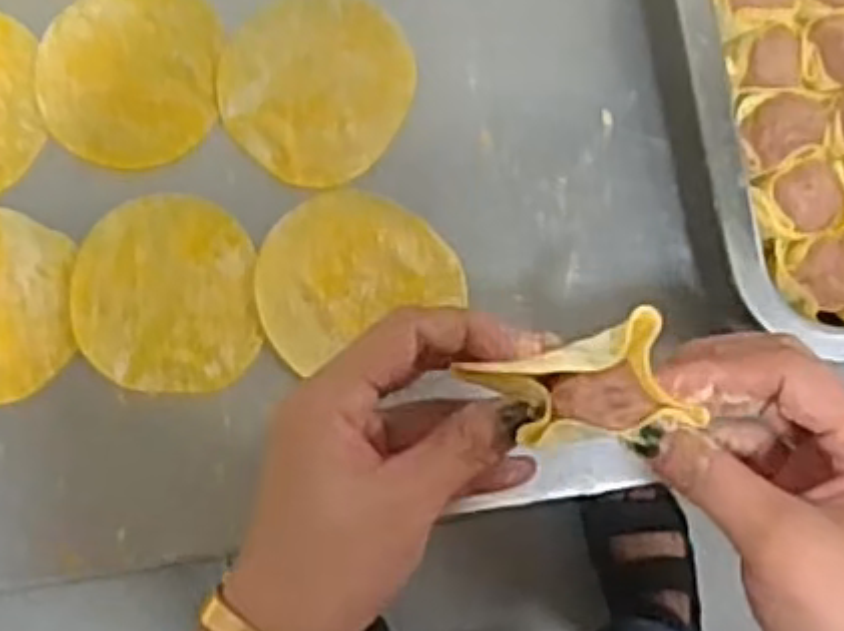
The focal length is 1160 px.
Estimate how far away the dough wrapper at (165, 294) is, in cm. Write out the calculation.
Opposite edges: (165, 194), (165, 395)
True size ≈ 8.4 cm
Size in the image = 395 − 194 = 201 px
Distance from the camera = focal length × true size ÷ size in the image = 1160 × 8.4 ÷ 201 = 48.5 cm
